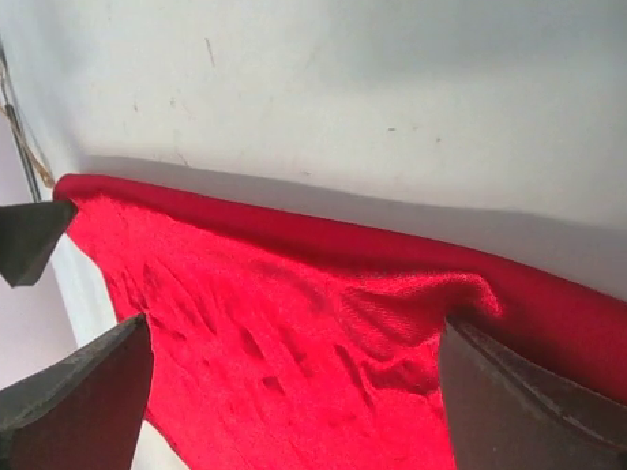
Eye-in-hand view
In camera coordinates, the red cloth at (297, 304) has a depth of 21 cm.
